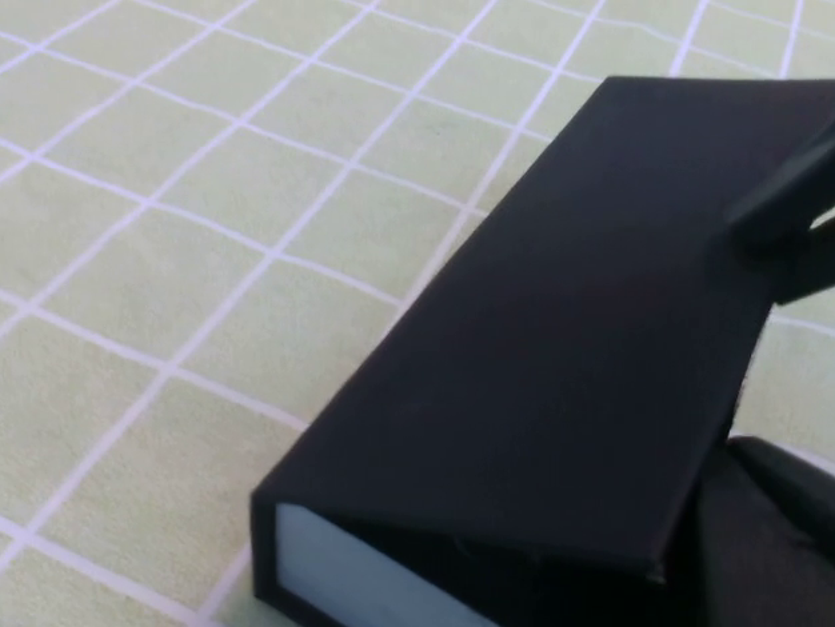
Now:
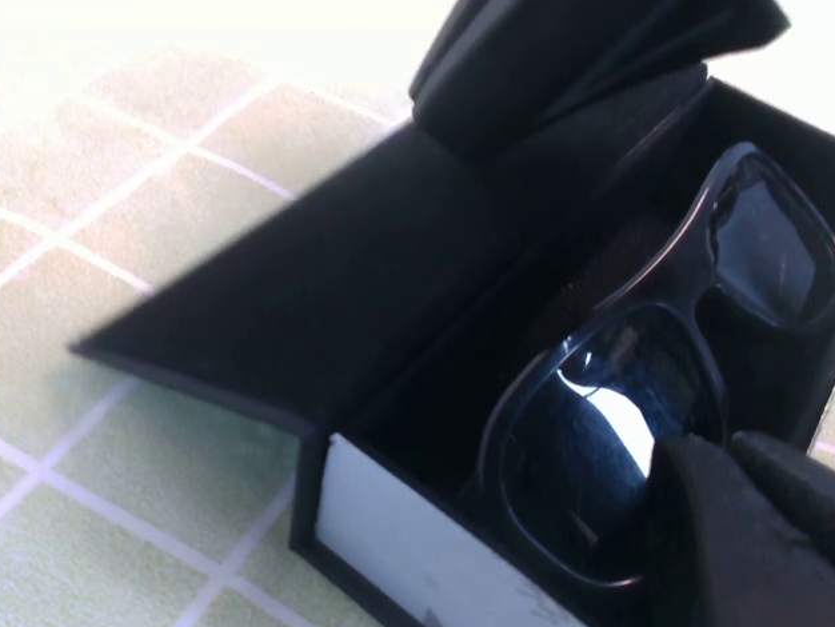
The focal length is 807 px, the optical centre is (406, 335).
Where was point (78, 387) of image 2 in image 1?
[55, 452]
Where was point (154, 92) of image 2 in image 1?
[114, 151]
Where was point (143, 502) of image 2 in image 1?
[121, 558]
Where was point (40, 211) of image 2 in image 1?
[12, 282]
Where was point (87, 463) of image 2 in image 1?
[68, 525]
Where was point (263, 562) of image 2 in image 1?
[236, 606]
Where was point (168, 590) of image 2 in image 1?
out of view
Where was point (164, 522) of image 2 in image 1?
[142, 576]
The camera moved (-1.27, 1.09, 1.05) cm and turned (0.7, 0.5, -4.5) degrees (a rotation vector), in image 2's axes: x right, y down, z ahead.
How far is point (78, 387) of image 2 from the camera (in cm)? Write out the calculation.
Match in image 1: (55, 452)
Lens distortion: small
Corrected for the turn = (55, 452) rotated by (-0.7, -0.5, 4.5) degrees = (37, 434)
Shift in y = 434 - 387 = 47 px
Pixels from centre = 434 - 335 = 99 px
Depth = (focal length * move down - pixels from centre * move ahead) / shift = (807 * 1.09 - 99 * 1.05) / 47 = (879.63 - 103.95) / 47 = 775.68 / 47 = 16.5 cm
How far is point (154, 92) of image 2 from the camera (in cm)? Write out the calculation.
Match in image 1: (114, 151)
Lens distortion: small
Corrected for the turn = (114, 151) rotated by (-0.7, -0.5, 4.5) degrees = (122, 138)
Shift in y = 138 - 92 = 46 px
Pixels from centre = 138 - 335 = -197 px
Depth = (focal length * move down - pixels from centre * move ahead) / shift = (807 * 1.09 - (-197) * 1.05) / 46 = (879.63 - (-206.85)) / 46 = 1086.48 / 46 = 23.6 cm
